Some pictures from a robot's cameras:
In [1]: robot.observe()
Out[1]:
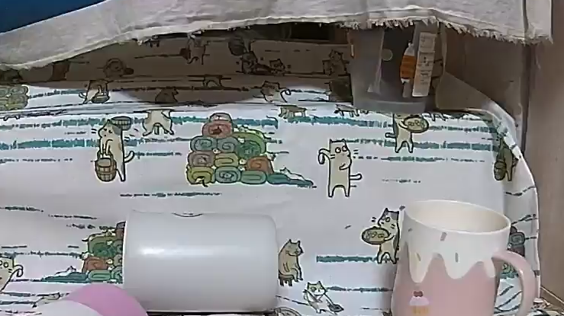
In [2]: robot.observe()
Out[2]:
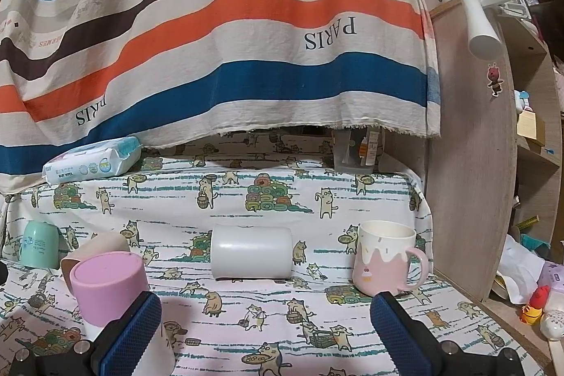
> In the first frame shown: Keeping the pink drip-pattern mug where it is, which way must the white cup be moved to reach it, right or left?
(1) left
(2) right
(2) right
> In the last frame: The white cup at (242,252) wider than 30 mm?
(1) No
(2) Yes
(2) Yes
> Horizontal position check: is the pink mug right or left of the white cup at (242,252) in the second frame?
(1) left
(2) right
(2) right
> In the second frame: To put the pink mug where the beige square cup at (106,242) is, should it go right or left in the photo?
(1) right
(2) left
(2) left
